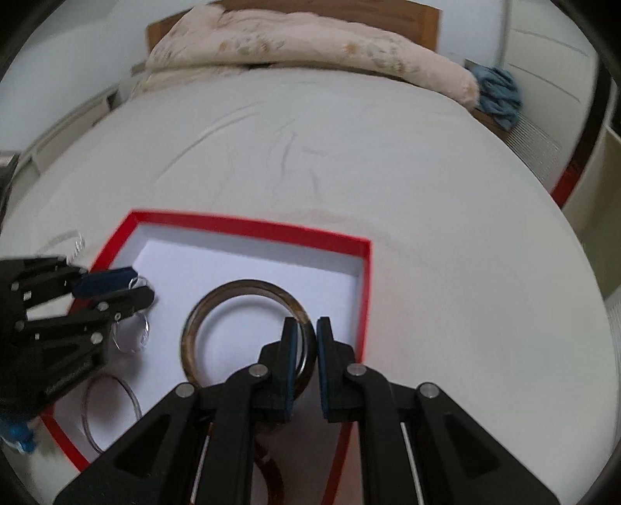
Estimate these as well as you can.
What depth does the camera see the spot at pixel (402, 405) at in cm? roughly 6.1 centimetres
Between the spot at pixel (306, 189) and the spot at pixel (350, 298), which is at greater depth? the spot at pixel (306, 189)
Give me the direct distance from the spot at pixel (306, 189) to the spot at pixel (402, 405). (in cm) roughly 21.7 centimetres
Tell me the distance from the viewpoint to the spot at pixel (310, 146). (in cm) roughly 30.0 centimetres
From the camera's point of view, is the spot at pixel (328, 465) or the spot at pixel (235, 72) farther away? the spot at pixel (235, 72)
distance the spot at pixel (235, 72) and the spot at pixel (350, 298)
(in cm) roughly 112.7 centimetres
